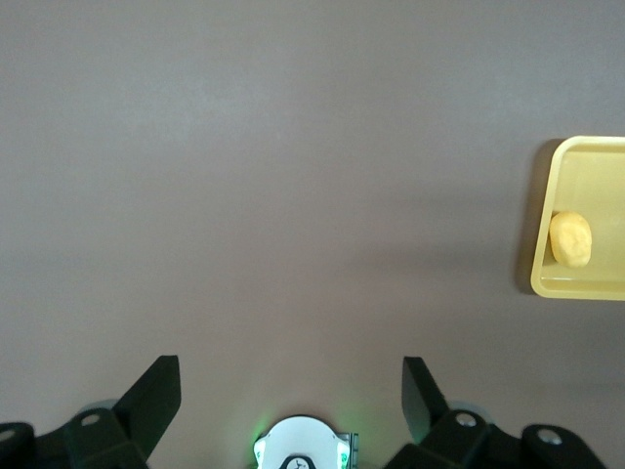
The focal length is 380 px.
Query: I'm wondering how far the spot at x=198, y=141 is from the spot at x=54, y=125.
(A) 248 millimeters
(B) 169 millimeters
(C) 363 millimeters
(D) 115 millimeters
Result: (A) 248 millimeters
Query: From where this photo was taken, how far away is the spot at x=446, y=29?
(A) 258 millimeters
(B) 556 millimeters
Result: (B) 556 millimeters
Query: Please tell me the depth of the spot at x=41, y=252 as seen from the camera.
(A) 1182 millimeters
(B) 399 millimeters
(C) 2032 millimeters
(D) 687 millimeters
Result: (D) 687 millimeters
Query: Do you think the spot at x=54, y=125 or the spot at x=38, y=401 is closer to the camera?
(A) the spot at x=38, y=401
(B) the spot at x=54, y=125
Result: (B) the spot at x=54, y=125
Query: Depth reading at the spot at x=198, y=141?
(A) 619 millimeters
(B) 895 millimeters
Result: (A) 619 millimeters
